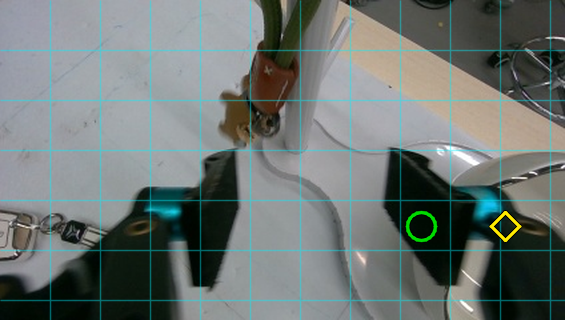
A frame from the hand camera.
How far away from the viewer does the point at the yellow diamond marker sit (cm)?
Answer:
about 6.6 centimeters
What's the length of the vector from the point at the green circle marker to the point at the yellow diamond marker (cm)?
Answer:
about 2.2 centimeters
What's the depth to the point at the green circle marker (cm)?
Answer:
about 8.6 centimeters
